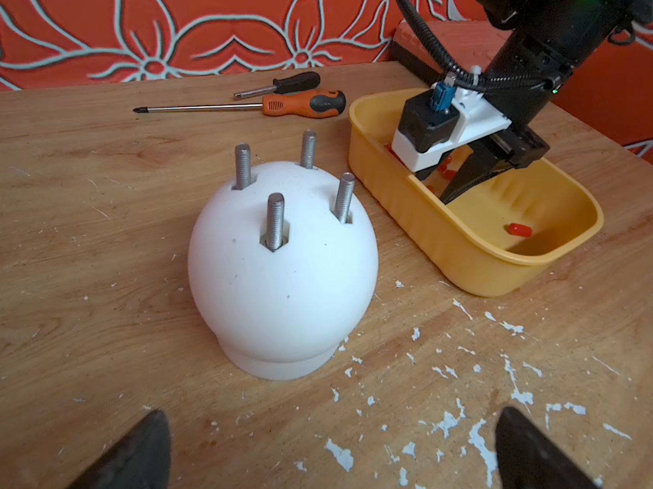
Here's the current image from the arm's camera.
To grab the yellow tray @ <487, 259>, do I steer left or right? To reach the yellow tray @ <487, 259>, the hand has to go right.
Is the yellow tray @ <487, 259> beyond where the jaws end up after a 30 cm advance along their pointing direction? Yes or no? No
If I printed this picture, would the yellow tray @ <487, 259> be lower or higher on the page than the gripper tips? The yellow tray @ <487, 259> is higher in the picture.
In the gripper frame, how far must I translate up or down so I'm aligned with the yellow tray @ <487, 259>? The up/down move of the end effector in its own frame that lines it up with the yellow tray @ <487, 259> is 5.7 cm down.
